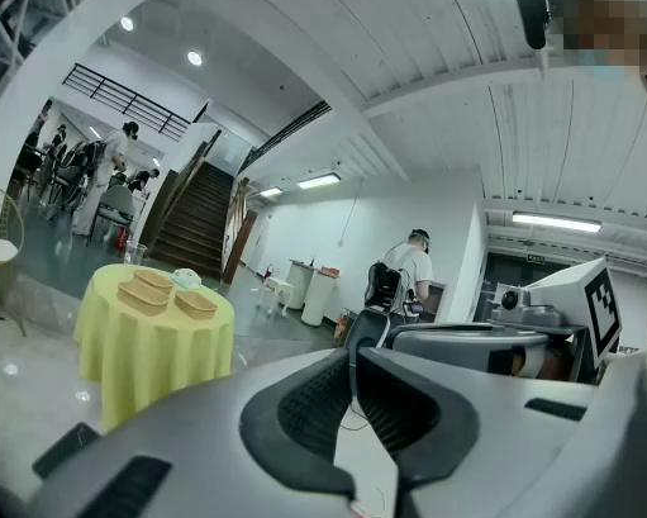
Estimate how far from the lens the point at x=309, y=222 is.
~399.1 centimetres.

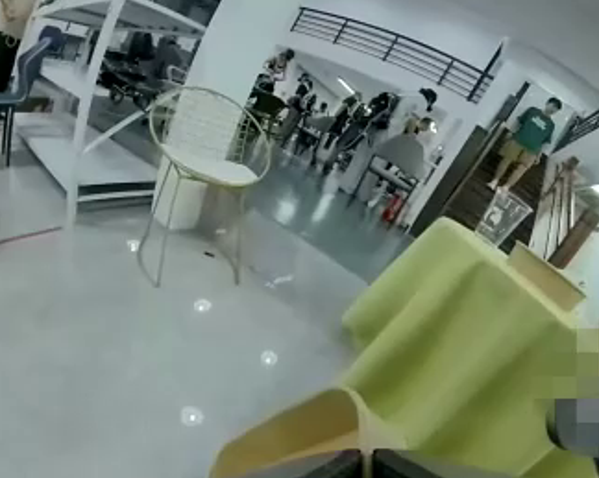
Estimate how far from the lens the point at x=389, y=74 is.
~625.7 centimetres.

